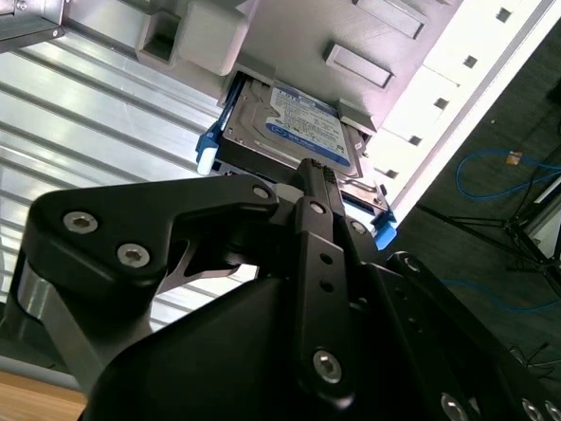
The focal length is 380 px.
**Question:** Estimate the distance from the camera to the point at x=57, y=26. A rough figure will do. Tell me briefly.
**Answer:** I'd estimate 295 millimeters.

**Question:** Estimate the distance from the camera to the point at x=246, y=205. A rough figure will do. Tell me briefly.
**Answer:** I'd estimate 107 millimeters.

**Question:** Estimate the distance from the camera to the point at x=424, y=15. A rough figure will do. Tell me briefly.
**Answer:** I'd estimate 278 millimeters.

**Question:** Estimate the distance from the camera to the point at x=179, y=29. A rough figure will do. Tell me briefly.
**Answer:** I'd estimate 176 millimeters.

